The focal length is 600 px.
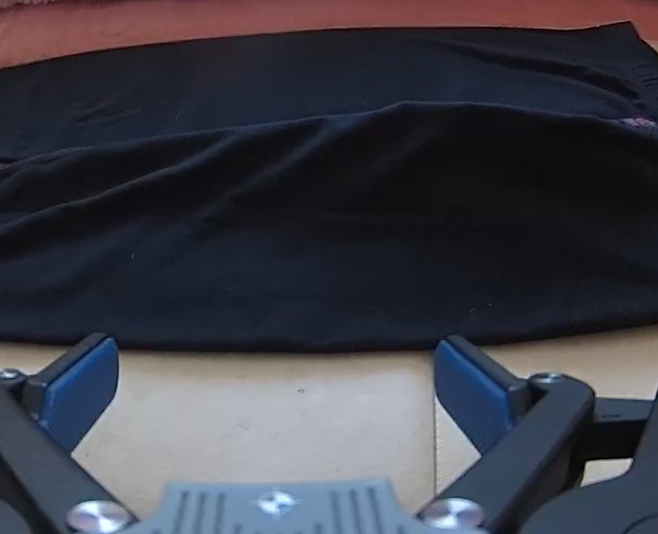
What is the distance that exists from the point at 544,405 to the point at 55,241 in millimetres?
396

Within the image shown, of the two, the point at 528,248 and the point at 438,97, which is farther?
the point at 438,97

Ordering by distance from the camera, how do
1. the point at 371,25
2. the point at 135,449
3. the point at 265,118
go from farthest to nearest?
the point at 371,25
the point at 265,118
the point at 135,449

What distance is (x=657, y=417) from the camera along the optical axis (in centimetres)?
7.7

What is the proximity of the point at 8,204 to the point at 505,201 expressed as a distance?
382mm

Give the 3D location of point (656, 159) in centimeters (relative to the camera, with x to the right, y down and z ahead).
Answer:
(24.9, -7.4, 39.6)

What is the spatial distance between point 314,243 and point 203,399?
0.125m

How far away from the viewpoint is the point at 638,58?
50.0 centimetres

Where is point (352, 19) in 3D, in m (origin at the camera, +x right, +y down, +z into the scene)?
(0.027, -0.253, 0.576)

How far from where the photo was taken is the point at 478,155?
1.308ft

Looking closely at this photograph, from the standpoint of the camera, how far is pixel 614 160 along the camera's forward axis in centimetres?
39.6

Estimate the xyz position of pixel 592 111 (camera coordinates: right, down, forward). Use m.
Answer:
(0.223, -0.124, 0.452)

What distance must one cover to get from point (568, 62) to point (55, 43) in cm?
54.4

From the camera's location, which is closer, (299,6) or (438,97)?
(438,97)

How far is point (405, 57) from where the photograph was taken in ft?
1.692

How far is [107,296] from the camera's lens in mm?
371

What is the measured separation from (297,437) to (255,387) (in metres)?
0.040

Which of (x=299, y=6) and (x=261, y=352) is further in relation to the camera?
(x=299, y=6)

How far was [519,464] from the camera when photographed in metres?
0.070

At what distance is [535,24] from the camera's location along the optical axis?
565 mm

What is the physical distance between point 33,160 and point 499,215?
0.370m

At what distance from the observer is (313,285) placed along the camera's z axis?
36.8 cm

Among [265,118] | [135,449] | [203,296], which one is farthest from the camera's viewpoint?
[265,118]
